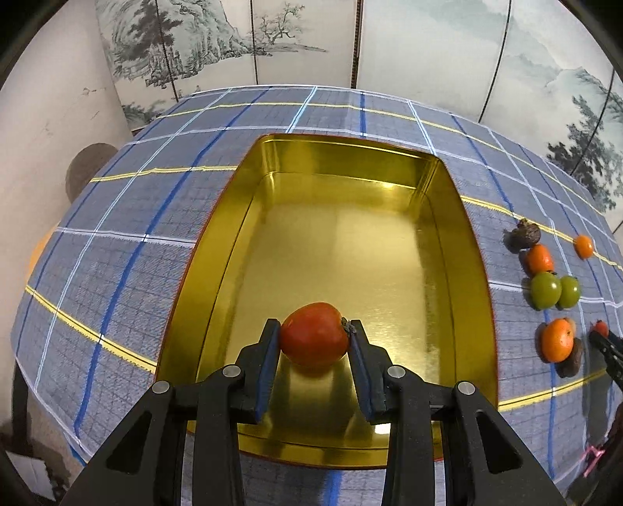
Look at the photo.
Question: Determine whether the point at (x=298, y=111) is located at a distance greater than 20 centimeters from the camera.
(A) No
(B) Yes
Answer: (B) Yes

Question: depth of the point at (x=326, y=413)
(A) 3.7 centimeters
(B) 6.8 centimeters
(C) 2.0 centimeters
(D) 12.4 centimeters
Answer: (D) 12.4 centimeters

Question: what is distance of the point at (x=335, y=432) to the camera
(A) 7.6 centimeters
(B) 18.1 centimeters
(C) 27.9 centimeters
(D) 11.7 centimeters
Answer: (D) 11.7 centimeters

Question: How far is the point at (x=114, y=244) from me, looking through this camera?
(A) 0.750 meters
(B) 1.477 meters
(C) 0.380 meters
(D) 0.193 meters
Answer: (D) 0.193 meters

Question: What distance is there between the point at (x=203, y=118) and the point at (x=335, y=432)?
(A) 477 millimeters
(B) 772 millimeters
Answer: (A) 477 millimeters

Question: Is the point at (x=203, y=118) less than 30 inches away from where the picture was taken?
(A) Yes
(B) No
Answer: (A) Yes

